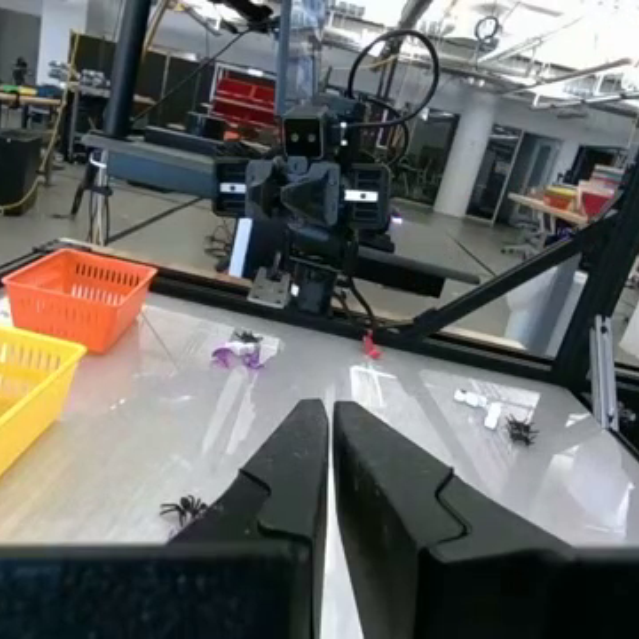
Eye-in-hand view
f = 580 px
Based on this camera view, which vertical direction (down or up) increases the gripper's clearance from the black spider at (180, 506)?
up
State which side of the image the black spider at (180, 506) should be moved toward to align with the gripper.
right
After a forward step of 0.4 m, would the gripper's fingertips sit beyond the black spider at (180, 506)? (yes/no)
yes
